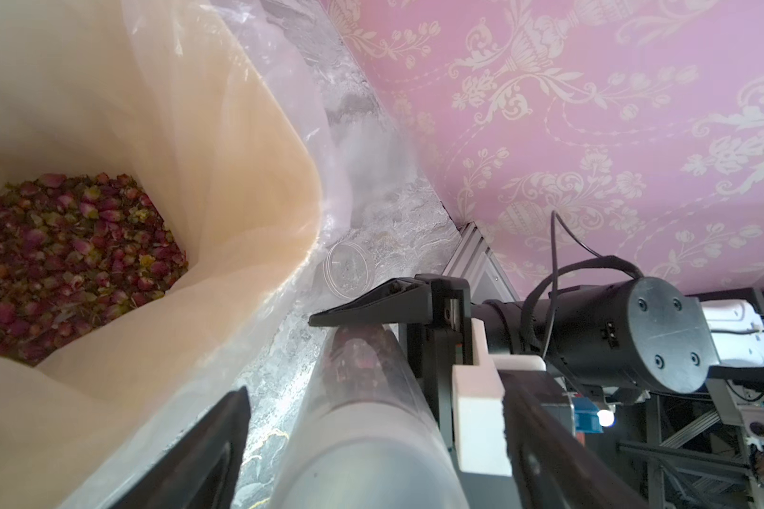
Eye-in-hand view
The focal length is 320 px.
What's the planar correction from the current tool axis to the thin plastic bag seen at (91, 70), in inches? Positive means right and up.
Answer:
[-7.6, 3.0]
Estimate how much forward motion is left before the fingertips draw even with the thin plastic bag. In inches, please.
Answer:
6.8
